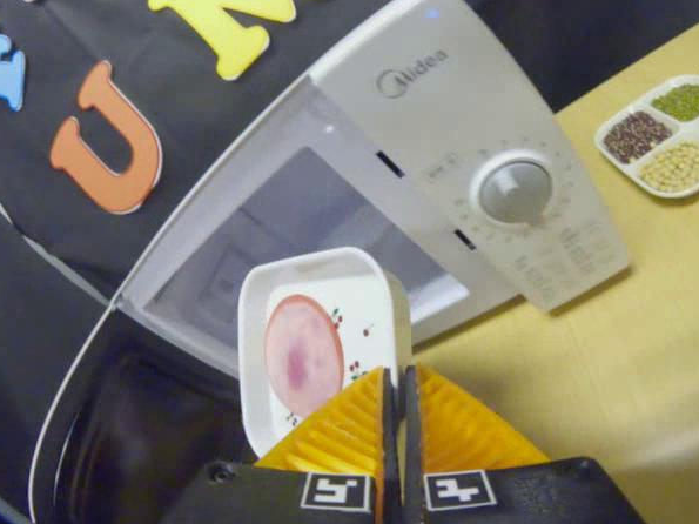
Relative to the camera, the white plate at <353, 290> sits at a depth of 20.2 cm.
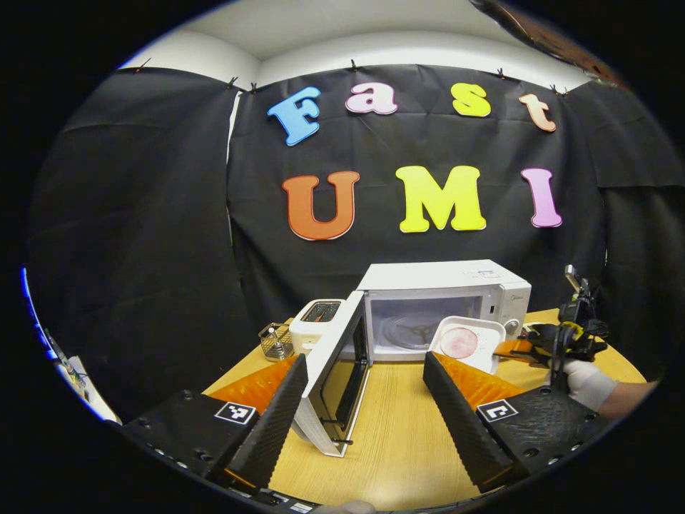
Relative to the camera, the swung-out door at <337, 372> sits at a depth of 29.6 cm.
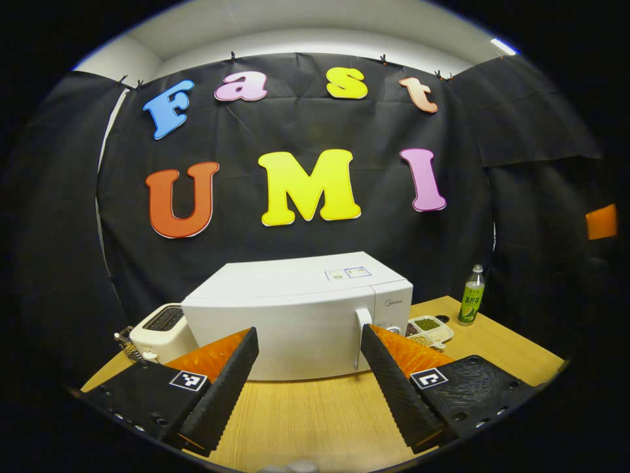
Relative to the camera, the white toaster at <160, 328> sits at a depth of 32.3 cm.
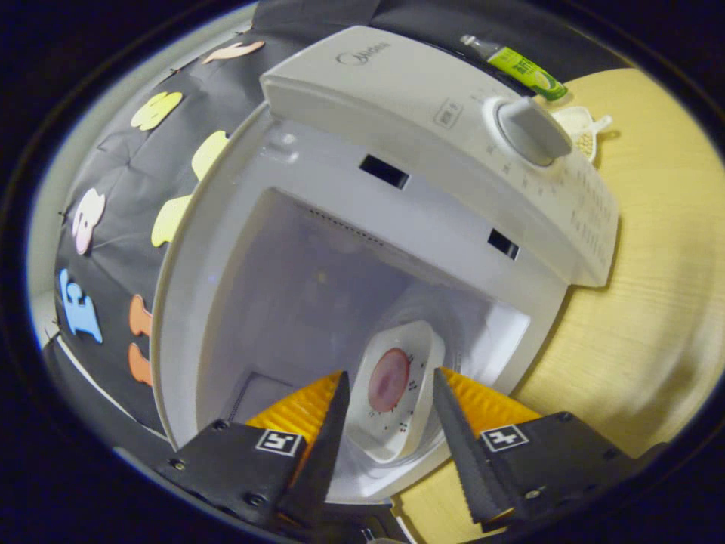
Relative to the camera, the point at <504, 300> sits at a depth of 13.2 cm.
